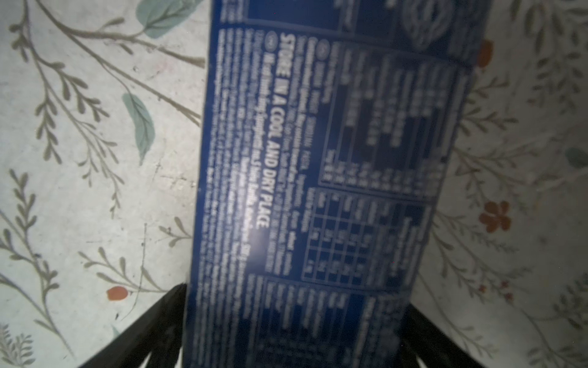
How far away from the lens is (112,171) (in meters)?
0.088

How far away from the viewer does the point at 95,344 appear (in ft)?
0.335

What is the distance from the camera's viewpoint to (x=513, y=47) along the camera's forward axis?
7.8 cm

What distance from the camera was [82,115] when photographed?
8.4 centimetres

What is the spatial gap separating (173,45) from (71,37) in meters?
0.040

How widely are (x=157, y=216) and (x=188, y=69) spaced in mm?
59

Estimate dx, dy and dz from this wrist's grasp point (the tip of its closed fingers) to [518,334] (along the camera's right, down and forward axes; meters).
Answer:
(0.108, 0.016, 0.001)

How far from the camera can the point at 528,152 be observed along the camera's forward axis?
0.083 metres

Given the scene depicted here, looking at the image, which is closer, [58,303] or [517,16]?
[517,16]

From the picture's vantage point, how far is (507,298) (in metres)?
0.094

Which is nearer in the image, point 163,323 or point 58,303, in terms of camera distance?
point 163,323

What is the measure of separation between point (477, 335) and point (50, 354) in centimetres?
20.9

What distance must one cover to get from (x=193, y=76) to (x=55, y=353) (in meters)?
0.145

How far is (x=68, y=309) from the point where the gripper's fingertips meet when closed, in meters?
0.105

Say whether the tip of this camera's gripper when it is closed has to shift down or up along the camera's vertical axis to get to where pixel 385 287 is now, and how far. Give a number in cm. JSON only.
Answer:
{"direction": "up", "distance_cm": 2.4}

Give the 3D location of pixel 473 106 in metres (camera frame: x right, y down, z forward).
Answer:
(0.075, -0.027, 0.081)

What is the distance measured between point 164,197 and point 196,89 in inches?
1.76

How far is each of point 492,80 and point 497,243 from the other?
0.063 m

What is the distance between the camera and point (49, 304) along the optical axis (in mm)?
99

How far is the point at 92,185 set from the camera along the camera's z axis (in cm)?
8.9

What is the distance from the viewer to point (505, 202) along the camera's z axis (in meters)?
0.087

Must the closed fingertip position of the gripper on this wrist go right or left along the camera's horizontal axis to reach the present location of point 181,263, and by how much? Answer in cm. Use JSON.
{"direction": "left", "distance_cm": 4.8}

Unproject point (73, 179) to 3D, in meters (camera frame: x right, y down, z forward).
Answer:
(-0.091, -0.001, 0.089)

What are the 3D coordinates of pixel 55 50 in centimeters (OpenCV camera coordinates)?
(-9.0, -4.8, 8.1)
